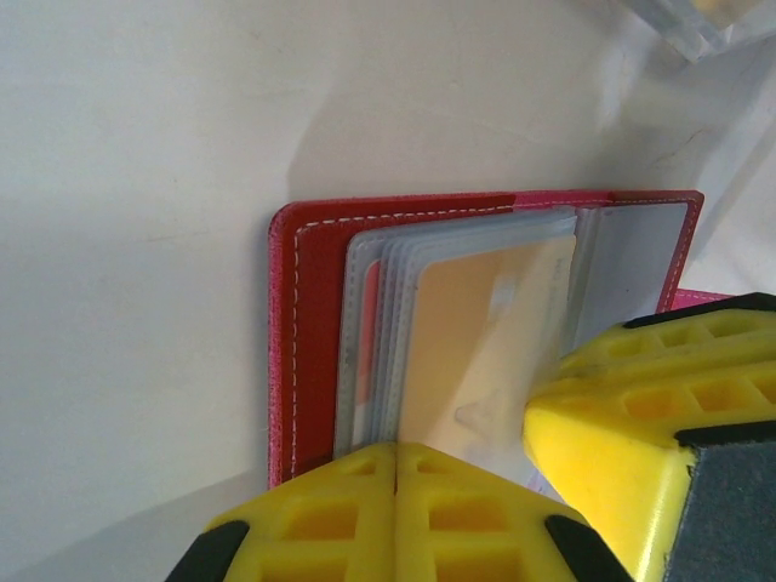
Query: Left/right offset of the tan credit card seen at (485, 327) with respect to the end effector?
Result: 1.9 cm right.
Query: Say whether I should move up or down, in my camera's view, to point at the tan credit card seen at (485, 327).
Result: Up.
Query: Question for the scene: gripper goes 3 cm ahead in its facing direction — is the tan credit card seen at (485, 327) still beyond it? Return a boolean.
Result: False
